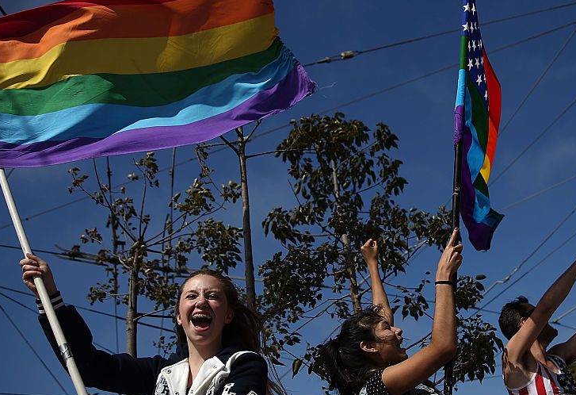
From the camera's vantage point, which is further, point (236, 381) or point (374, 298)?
point (374, 298)

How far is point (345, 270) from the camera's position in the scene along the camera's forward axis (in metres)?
8.26

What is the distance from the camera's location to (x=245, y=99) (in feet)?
14.2

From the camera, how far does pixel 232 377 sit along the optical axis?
2.52m

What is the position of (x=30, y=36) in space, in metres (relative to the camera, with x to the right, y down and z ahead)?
(-1.66, -1.04, 4.13)

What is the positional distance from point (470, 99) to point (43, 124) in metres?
2.65

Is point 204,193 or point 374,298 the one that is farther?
point 204,193

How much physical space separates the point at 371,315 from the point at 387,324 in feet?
0.33

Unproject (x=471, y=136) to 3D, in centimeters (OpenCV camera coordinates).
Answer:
(118, -39, 393)

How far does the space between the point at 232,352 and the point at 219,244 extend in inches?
265

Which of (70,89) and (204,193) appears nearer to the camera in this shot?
(70,89)

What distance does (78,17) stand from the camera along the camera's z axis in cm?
420

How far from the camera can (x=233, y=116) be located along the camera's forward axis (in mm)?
4208

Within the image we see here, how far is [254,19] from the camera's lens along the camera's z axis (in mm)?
4758

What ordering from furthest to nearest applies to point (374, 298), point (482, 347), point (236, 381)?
point (482, 347) > point (374, 298) > point (236, 381)

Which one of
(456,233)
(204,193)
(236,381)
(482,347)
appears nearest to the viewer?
(236,381)

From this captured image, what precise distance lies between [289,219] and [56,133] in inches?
196

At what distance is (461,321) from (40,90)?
238 inches

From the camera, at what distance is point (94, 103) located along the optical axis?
3947 millimetres

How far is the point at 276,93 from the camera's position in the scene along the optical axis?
4.47m

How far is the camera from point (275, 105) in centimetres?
442

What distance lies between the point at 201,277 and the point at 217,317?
0.23 m

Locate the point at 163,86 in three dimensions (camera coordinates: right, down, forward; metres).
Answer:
(-0.84, -0.75, 4.29)
